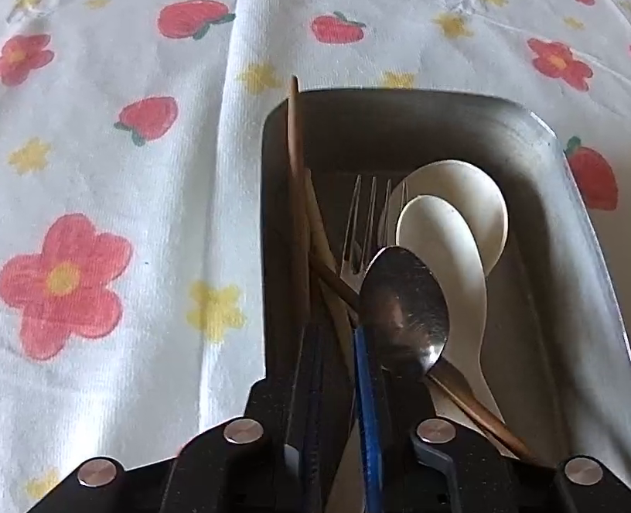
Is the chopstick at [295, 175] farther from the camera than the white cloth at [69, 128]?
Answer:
No
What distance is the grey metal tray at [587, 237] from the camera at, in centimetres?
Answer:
15.7 centimetres
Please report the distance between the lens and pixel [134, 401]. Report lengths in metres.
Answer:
0.170 metres
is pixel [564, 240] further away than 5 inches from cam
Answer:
Yes
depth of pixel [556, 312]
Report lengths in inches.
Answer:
7.1 inches
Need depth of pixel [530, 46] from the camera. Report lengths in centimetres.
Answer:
29.5 centimetres
